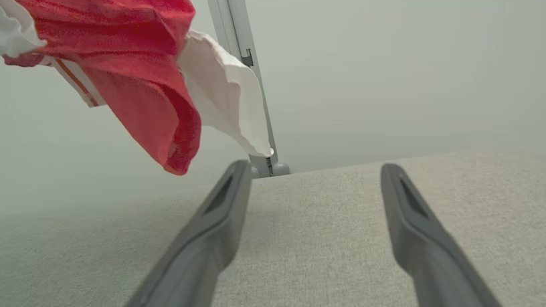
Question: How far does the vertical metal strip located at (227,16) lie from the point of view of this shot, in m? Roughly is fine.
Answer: 0.63 m

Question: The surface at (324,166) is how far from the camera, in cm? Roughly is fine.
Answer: 74 cm

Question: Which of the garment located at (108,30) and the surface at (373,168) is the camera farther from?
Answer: The surface at (373,168)

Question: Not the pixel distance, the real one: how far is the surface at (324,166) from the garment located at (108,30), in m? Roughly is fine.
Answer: 0.58 m

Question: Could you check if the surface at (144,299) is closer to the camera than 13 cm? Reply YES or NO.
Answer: YES

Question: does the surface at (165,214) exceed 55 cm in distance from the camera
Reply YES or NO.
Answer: NO

